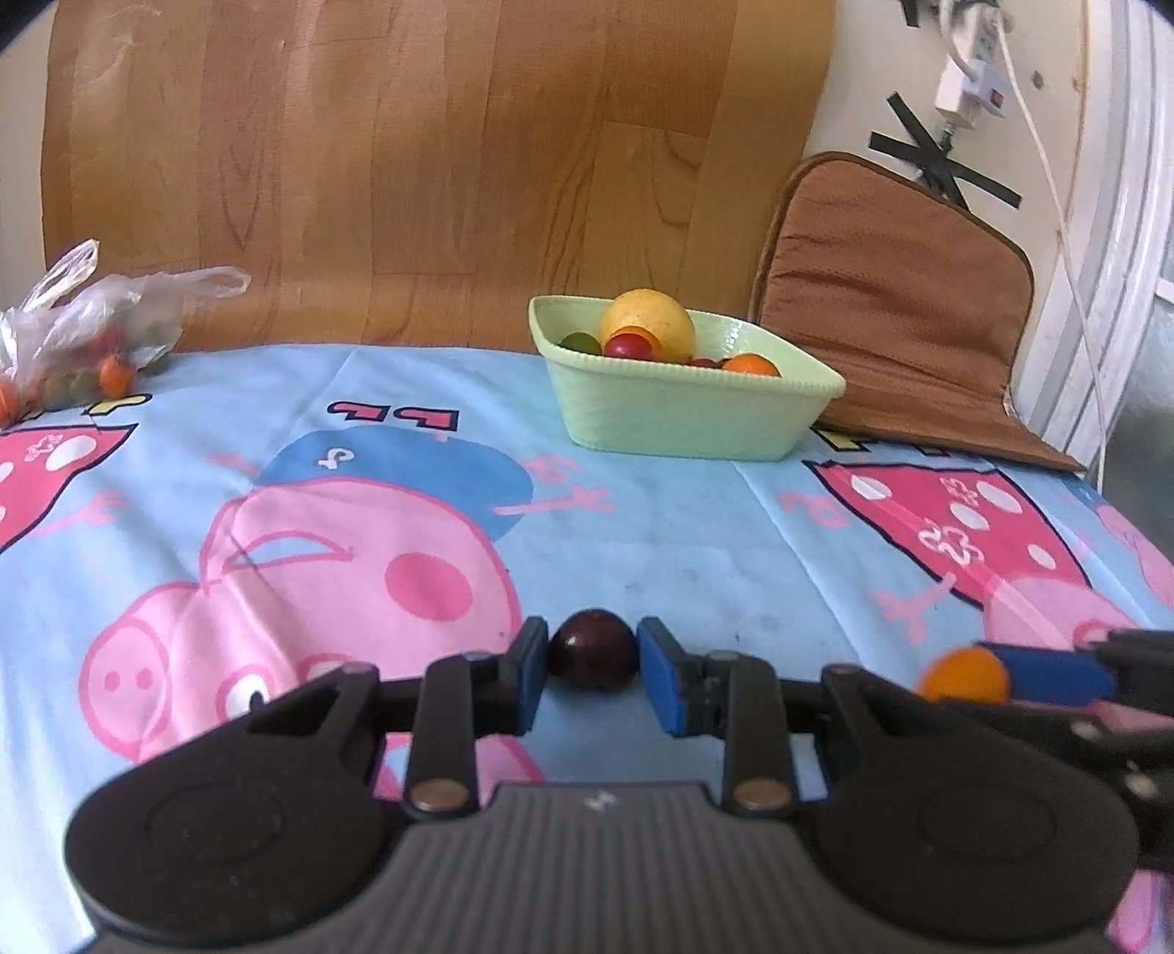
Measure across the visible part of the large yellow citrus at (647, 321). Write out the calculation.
Real span: about 6.0 cm
Edge pixels: (607, 309), (694, 336)
Span in pixels = sqrt((694 - 607)^2 + (336 - 309)^2) = 91 px
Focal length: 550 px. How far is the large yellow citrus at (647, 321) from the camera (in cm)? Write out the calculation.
Distance from the camera = focal length * real span / span in pixels = 550 * 6.0 / 91 = 36.3 cm
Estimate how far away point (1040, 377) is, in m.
0.523
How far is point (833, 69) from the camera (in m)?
0.341
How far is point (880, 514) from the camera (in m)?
0.270
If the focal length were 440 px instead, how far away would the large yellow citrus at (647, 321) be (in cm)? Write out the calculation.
Distance from the camera = focal length * real span / span in pixels = 440 * 6.0 / 91 = 29.0 cm
